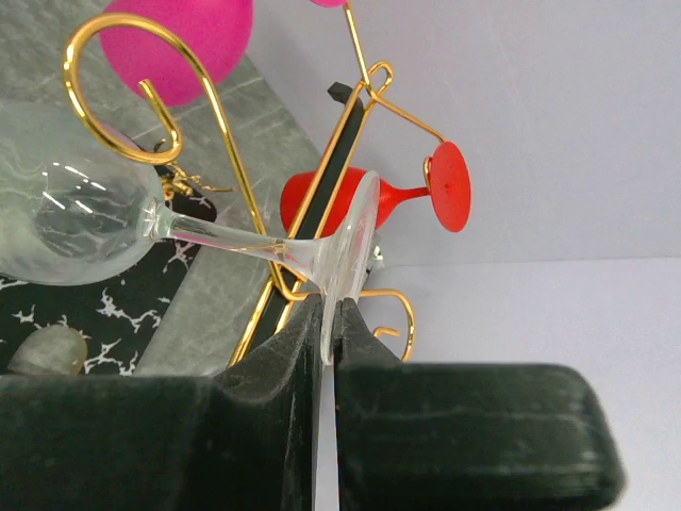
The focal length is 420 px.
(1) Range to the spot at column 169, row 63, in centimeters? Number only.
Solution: 27.5
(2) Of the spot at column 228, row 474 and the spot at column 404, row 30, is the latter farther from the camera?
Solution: yes
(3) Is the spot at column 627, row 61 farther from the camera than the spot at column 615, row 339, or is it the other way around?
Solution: spot at column 615, row 339
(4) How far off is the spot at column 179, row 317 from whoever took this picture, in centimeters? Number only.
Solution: 45.1
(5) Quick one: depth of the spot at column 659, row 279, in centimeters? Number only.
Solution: 48.1
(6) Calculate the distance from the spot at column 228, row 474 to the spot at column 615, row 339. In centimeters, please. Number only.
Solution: 53.2
